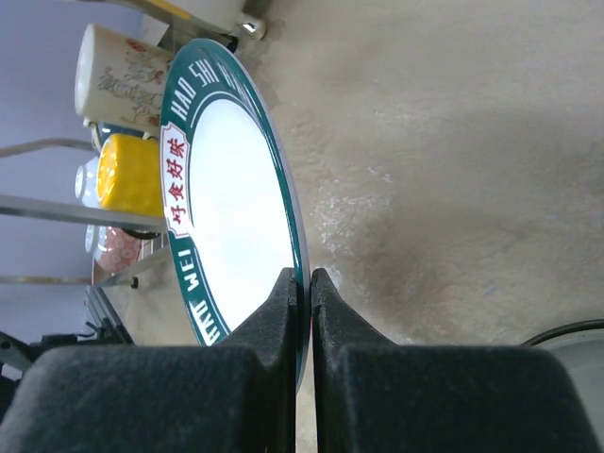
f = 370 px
Q: How far is the spot at (x=360, y=25) from me, looking through this camera?
A: 12.5 inches
Q: What's the z-distance of the spot at (x=147, y=226) from the camera?
A: 13.7 inches
Q: camera to the spot at (x=221, y=293) distance pls
A: 10.3 inches
Q: Compute the depth of the spot at (x=579, y=33) in camera coordinates.
A: 7.7 inches
Q: From this vantage point, how far off is the spot at (x=155, y=98)?
A: 16.5 inches
Q: Need depth of the spot at (x=96, y=245) from the camera.
A: 21.2 inches
